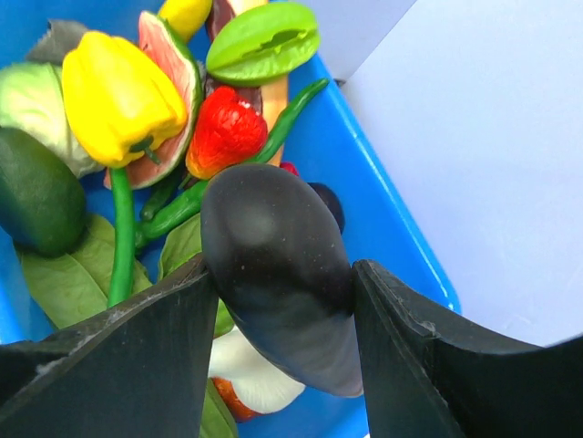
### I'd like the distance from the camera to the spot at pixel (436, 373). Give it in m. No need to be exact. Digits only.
0.07

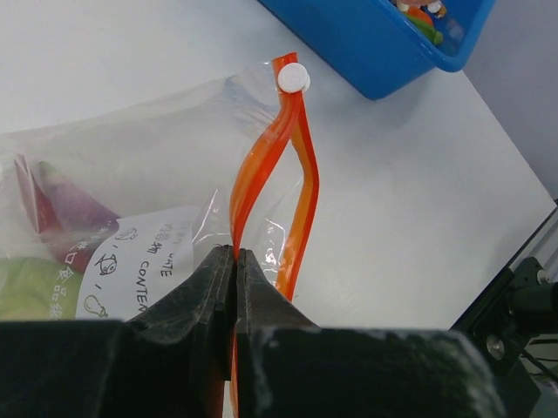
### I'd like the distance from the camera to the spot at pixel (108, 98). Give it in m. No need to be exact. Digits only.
0.38

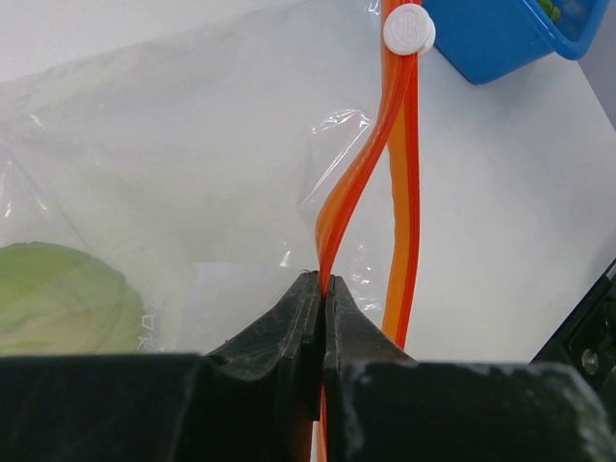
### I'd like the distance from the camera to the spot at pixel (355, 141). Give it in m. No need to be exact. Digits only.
0.41

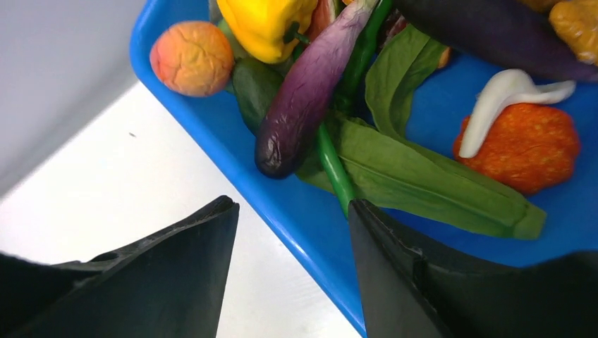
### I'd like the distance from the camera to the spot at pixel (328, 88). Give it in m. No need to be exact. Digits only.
0.23

